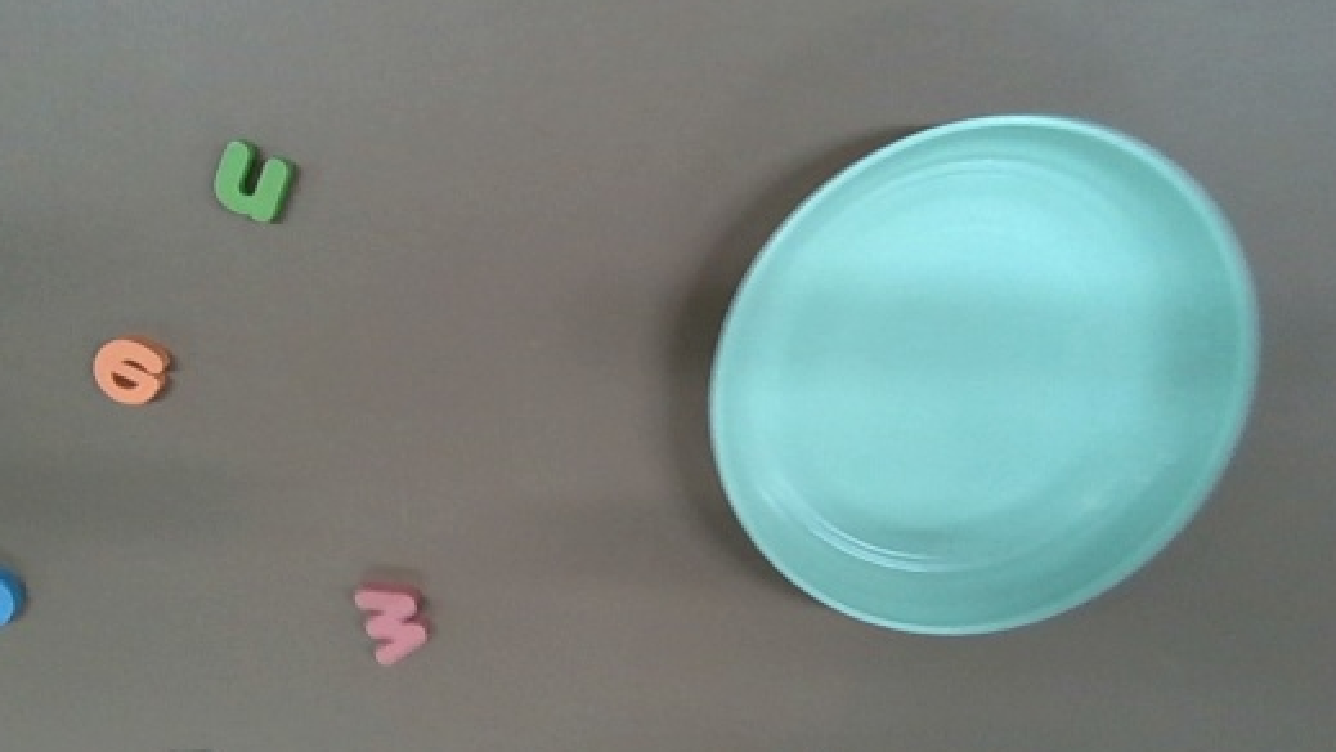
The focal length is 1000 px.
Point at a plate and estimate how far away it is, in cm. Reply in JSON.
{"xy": [984, 372], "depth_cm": 38.3}
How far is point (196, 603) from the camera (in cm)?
41.9
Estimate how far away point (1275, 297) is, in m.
0.379
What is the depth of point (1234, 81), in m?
0.354
